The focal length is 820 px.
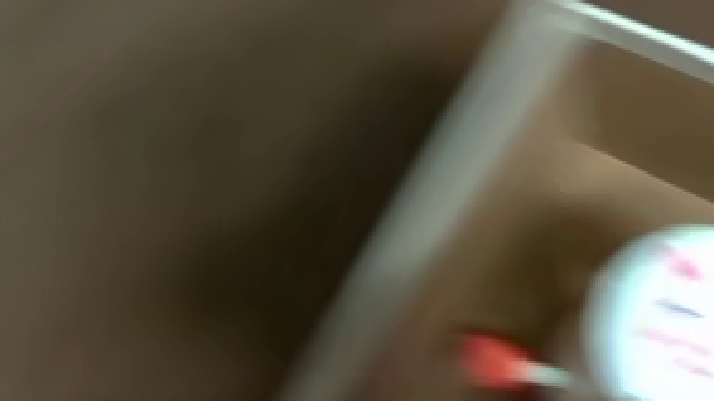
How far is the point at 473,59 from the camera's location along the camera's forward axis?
0.300 m

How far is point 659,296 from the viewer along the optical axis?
0.196 meters

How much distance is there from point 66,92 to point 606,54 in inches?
9.88

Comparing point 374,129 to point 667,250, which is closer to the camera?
point 667,250

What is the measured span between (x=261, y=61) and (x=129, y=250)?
0.303 ft

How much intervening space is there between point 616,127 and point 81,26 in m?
0.243

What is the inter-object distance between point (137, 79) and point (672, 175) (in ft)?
0.704

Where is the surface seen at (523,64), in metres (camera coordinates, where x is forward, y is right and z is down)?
(0.189, 0.037, -0.031)

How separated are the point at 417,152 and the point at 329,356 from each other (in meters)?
0.079

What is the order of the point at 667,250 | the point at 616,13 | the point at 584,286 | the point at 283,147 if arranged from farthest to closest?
the point at 283,147 > the point at 616,13 > the point at 584,286 > the point at 667,250

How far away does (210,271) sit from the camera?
31.0 centimetres

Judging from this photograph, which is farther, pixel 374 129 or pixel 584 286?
pixel 374 129

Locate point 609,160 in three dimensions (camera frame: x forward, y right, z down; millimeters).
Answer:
(271, 80, -13)

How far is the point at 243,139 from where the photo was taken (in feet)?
1.052

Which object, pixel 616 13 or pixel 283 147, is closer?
pixel 616 13

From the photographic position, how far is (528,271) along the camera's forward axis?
271 millimetres

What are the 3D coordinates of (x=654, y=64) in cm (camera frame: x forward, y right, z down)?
(17.7, 6.2, -2.9)

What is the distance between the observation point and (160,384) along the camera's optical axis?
0.996 ft

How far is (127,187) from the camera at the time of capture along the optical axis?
332mm

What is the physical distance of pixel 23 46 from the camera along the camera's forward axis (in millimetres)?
371

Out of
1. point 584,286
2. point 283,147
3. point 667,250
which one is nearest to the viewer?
point 667,250

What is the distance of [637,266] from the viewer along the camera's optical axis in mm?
202

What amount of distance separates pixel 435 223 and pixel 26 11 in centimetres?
26.8
